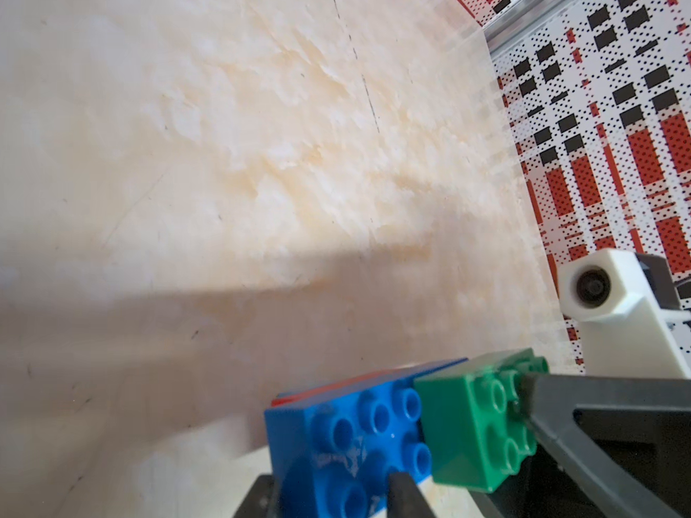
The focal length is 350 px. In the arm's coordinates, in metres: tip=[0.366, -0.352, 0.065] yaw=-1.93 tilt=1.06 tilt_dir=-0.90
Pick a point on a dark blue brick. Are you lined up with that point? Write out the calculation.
Dark blue brick: at (345, 450)
Spot straight below the gripper: (330, 491)
Gap right in the image ≈ -0.002 m
Gap up in the image ≈ 0.010 m
Image right, in the arm's axes = (cos(yaw), sin(yaw)) = (cos(-1.93), sin(-1.93)) = (-0.352, -0.936)
Image up, in the arm's axes = (-sin(yaw), cos(yaw)) = (0.936, -0.352)
Move = gap right × image right + gap up × image up = -0.002 × (-0.352, -0.936) + 0.010 × (0.936, -0.352) = (0.010, -0.002) m
New position = tip + move = (0.366, -0.352) + (0.010, -0.002) = (0.376, -0.354) m
Distance to move = √(0.010² + (-0.002)²) = 0.010 m
Lined up (within 0.02 m)? 0.010 < 0.02, so yes
